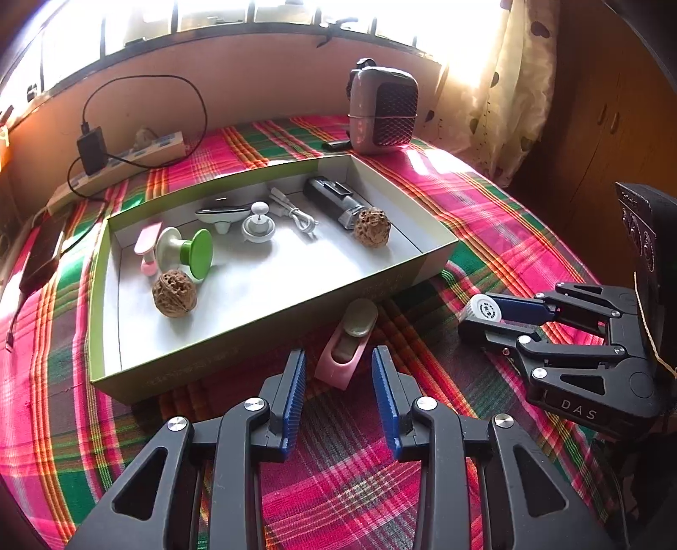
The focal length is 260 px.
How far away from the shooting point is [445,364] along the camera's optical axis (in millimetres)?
148

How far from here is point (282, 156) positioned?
1.009 ft

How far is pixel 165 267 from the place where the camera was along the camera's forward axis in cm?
14.5

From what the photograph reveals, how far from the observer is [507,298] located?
15.6 cm

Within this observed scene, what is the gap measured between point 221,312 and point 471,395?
164mm

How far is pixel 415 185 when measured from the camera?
0.968ft

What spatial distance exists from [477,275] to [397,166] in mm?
203

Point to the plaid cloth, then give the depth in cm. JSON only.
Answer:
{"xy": [359, 487], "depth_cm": 9.9}

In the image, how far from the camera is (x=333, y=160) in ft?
0.777

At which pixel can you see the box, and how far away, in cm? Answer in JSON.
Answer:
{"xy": [271, 334], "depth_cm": 12.6}

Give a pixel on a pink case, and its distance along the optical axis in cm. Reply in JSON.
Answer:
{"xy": [344, 349], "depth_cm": 12.8}

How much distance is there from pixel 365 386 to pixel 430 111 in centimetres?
79.7

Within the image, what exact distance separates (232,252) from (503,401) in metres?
0.218

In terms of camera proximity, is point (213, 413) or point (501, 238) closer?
point (213, 413)

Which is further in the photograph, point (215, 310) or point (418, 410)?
point (215, 310)

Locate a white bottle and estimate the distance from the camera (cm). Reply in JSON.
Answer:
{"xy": [482, 310], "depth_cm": 15.4}

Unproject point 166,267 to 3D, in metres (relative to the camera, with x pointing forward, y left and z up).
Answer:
(0.146, 0.114, 0.013)

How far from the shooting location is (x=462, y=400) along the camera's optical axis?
0.133 meters

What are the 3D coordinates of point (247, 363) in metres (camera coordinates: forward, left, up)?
(0.134, 0.050, -0.042)

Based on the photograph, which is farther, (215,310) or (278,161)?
(278,161)

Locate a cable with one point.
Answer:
(296, 213)

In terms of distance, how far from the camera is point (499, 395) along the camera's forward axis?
13.6cm
